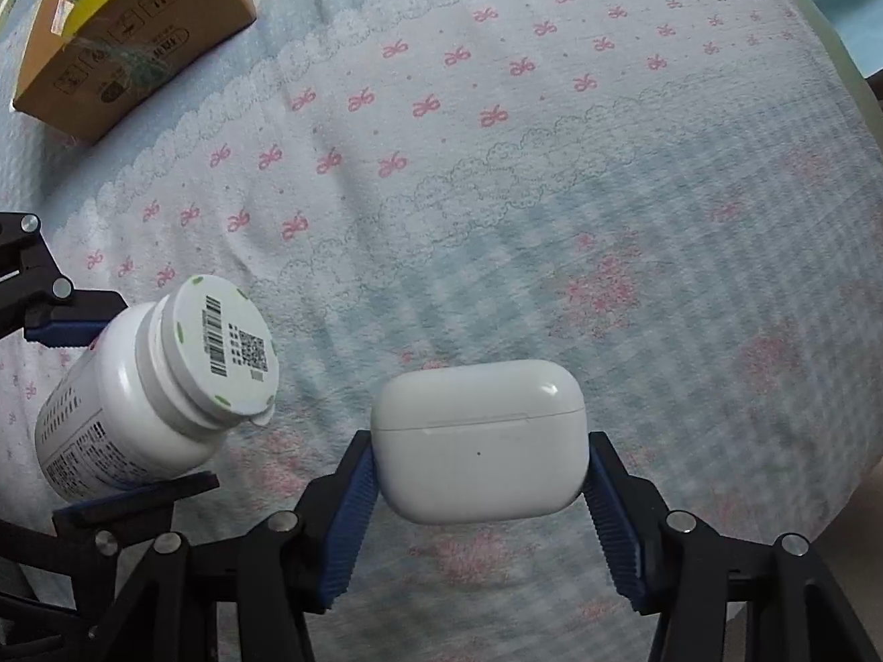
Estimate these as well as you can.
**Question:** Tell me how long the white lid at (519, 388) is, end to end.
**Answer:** 1.9 in

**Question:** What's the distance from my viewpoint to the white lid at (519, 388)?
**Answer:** 3.6 in

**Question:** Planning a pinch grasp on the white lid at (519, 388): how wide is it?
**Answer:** 0.5 in

